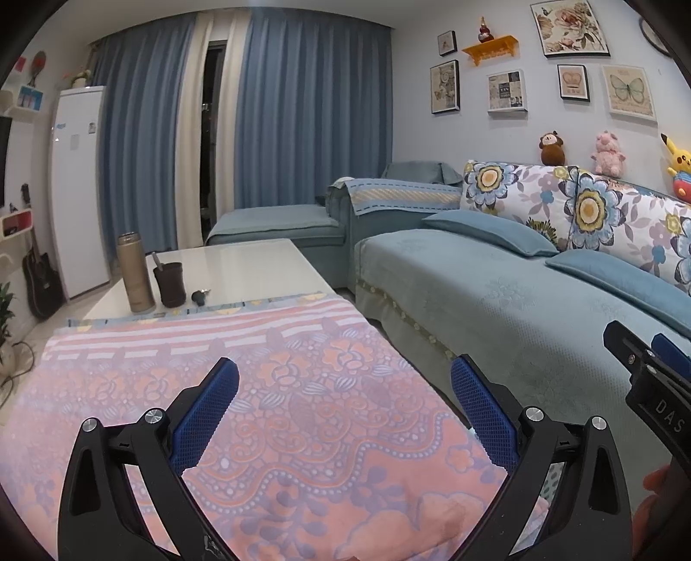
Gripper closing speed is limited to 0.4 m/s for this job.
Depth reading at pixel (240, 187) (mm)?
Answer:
From the lens, pixel (240, 187) is about 2062 mm away.
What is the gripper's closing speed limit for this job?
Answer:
0.4 m/s
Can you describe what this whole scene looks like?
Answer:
A table partly covered with a patterned cloth stands in front of a pale blue-green sofa, with a few items on its bare white end. Blue curtains hang at the back, and framed pictures decorate the wall above the sofa. Black gripper jaws with blue pads reach in from the bottom of the view.
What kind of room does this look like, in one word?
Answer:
Lounge
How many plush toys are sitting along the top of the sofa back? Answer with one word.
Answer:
Three
